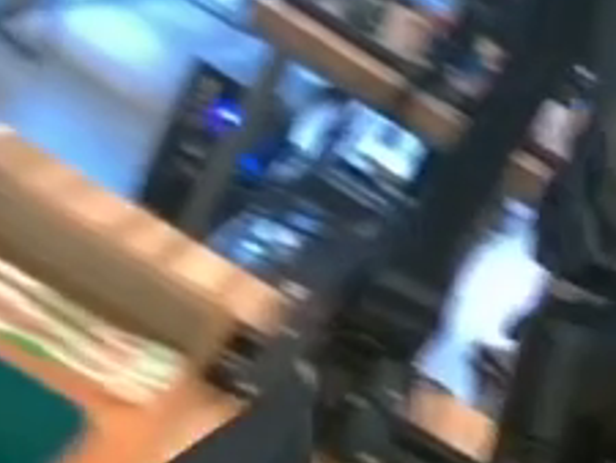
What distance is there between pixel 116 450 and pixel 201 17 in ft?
13.064

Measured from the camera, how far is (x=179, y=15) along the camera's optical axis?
4.357 metres

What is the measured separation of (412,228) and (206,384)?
198 millimetres

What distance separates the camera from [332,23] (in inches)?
80.05

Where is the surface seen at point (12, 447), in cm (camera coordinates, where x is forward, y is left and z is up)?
(51.4, 16.3, -12.2)

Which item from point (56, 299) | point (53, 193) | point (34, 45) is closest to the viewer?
point (56, 299)

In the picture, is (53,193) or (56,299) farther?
(53,193)

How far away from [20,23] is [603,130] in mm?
3256

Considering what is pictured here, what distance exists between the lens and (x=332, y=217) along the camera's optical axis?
110.13 inches

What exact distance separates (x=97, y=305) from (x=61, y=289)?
1.15 inches

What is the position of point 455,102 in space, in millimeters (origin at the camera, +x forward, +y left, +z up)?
(1914, -324, 278)

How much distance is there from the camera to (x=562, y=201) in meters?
0.360

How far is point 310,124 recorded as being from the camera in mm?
3000

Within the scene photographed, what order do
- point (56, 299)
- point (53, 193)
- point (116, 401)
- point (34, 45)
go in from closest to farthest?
1. point (116, 401)
2. point (56, 299)
3. point (53, 193)
4. point (34, 45)

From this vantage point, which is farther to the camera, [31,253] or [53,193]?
[53,193]

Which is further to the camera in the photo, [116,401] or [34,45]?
[34,45]

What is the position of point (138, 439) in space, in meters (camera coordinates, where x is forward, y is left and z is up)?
(0.605, 0.111, -0.140)

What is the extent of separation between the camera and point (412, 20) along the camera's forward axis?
2117mm

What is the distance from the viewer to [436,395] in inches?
32.17

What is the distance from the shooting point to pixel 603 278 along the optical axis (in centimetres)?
32.4

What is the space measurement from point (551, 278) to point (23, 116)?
8.952 ft

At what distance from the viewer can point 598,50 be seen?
0.425 m

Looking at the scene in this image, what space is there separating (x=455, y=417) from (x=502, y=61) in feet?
1.194
